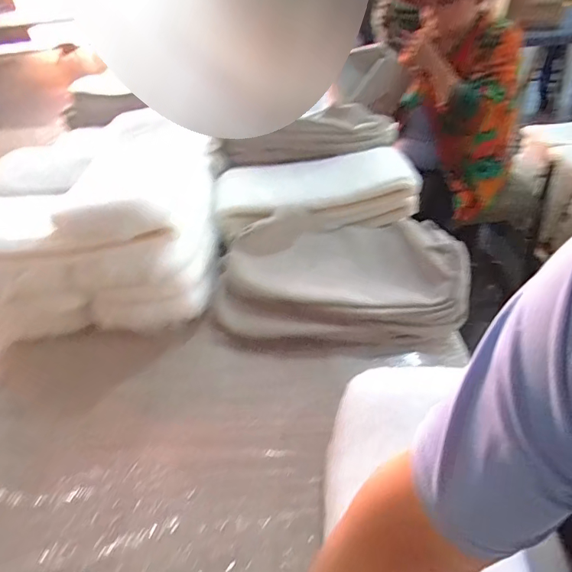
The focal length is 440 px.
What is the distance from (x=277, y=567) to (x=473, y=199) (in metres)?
1.42

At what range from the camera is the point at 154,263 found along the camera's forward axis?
804 millimetres

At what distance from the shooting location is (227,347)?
2.710 feet

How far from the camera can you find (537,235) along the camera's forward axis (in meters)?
1.77

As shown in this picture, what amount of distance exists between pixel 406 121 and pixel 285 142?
597 millimetres

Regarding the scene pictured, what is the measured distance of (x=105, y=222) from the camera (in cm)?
75.7

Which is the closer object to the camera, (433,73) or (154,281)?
(154,281)

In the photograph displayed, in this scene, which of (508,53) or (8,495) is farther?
(508,53)

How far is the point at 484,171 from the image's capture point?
1.58 meters

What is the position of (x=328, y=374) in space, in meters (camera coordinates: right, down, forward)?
(0.075, 0.156, 0.771)

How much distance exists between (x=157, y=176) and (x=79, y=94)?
1.831 ft

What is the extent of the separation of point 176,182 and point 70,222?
369 mm

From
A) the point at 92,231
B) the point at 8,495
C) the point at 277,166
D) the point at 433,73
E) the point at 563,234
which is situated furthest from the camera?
the point at 563,234

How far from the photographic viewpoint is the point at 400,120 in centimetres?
150.0

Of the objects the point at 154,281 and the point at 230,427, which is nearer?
the point at 230,427

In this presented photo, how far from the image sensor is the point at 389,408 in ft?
2.03

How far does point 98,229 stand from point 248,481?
488mm

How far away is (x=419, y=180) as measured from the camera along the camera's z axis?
0.97 metres

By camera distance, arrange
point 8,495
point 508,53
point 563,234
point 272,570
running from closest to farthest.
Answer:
point 272,570
point 8,495
point 508,53
point 563,234

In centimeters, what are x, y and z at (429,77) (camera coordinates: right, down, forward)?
(47.3, -68.7, 143.7)

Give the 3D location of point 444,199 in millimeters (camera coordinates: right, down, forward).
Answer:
(573, -310, 1573)

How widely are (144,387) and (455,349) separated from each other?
0.56 metres

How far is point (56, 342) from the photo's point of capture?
0.87 metres
